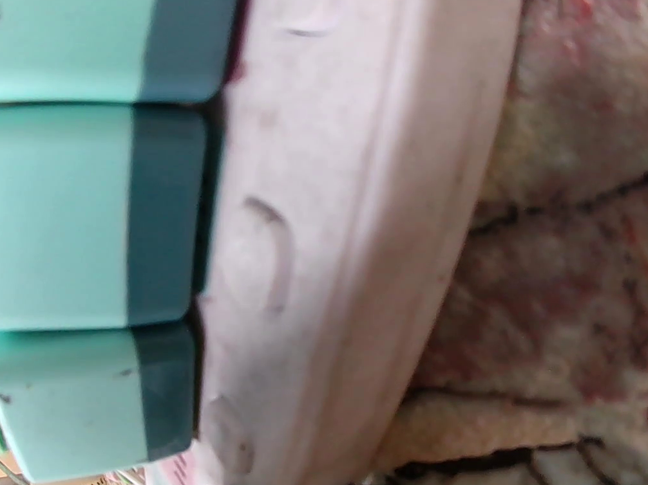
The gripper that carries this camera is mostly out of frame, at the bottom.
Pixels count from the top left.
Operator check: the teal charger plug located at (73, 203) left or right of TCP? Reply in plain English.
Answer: Left for the teal charger plug located at (73, 203).
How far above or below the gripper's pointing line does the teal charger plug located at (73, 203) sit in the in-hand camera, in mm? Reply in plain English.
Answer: It's 64 mm up.
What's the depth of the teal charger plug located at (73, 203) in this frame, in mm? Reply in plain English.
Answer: Somewhere near 62 mm.
